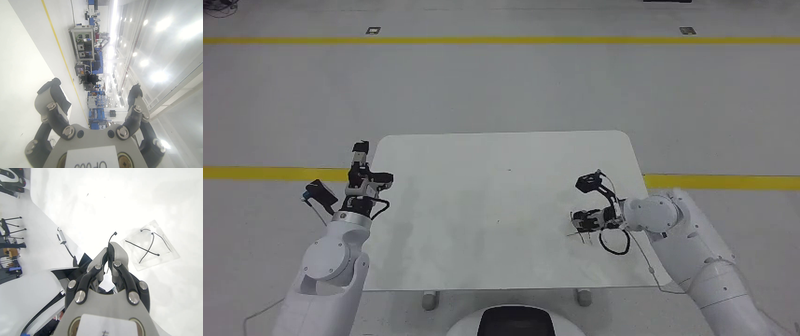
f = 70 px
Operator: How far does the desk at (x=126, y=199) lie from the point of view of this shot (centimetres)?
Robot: about 20.5 cm
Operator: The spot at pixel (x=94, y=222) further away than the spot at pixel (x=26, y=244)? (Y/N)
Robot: N
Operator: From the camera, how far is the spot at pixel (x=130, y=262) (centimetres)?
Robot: about 23.1 cm
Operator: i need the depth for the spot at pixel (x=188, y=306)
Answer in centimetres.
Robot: about 18.0 cm
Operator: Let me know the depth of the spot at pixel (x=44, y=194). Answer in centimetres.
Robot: about 38.9 cm
